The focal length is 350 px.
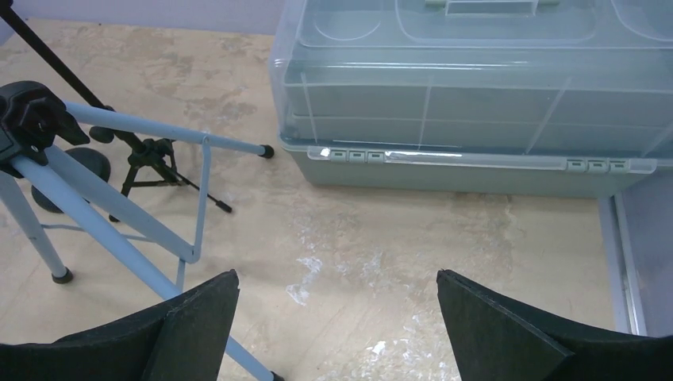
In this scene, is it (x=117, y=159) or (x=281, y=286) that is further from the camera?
(x=117, y=159)

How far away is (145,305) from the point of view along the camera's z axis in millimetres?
423

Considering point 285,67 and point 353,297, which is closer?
point 285,67

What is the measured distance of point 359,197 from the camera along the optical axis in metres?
0.470

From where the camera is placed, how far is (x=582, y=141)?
329 millimetres

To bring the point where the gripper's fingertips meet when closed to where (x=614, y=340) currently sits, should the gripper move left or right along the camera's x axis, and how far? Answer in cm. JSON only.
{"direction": "right", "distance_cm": 4.8}

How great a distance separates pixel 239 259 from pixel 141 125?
21.0 centimetres

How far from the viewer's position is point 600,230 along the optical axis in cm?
42.2

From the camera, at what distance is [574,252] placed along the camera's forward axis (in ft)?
1.350

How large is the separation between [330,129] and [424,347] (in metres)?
0.256

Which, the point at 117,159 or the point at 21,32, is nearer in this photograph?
the point at 21,32

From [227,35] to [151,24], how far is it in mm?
177

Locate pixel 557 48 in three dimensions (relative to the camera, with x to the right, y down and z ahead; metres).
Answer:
(0.179, -0.121, 0.283)

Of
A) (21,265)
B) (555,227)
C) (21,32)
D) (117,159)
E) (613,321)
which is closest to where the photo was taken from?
(21,32)

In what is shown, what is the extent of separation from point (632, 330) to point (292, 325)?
1.234ft

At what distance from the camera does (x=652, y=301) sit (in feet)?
1.265

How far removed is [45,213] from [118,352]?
585mm

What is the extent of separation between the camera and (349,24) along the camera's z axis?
1.038 ft

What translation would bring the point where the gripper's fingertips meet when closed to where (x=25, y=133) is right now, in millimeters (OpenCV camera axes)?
(-186, -72, 56)

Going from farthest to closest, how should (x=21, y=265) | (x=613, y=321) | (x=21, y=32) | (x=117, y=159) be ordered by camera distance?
(x=117, y=159)
(x=21, y=265)
(x=613, y=321)
(x=21, y=32)

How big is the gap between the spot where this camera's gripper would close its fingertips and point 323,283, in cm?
28.3

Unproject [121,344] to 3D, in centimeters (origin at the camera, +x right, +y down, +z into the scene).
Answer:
(-4.4, 3.0, 6.8)

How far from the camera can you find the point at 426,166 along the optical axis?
0.388m

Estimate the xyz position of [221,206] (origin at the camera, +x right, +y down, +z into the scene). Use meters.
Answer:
(-0.164, 0.016, 0.467)

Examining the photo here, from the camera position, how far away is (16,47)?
0.699m

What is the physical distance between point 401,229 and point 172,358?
375 mm

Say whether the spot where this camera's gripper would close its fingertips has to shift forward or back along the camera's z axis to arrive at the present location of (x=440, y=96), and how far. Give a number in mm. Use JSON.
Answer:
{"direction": "forward", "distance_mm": 161}
